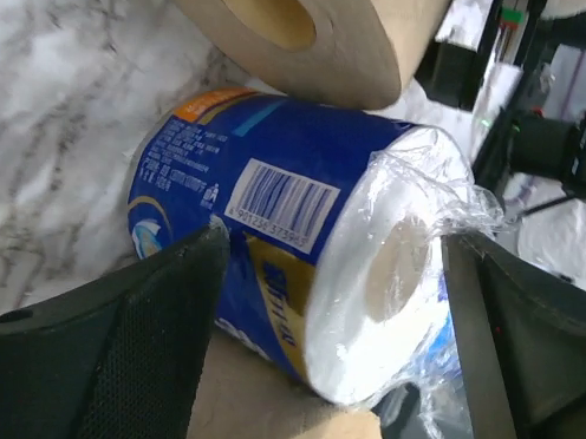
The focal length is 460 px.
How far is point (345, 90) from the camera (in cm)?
17.9
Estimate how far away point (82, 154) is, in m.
0.17
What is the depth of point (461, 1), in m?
0.36
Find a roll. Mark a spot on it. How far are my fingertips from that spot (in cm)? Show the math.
Where the fingertips would meet: at (335, 230), depth ~ 14.9 cm
Roll: at (333, 290), depth ~ 13.3 cm
Forward = object depth - fingertip depth = 13.3 - 14.9 = -1.6 cm
Right of the fingertips ~ 0.0 cm
Down from the fingertips ~ 1.5 cm
Straight-line distance = sqrt(forward**2 + right**2 + down**2) = sqrt((-1.6)**2 + 0.0**2 + 1.5**2) = 2.2 cm
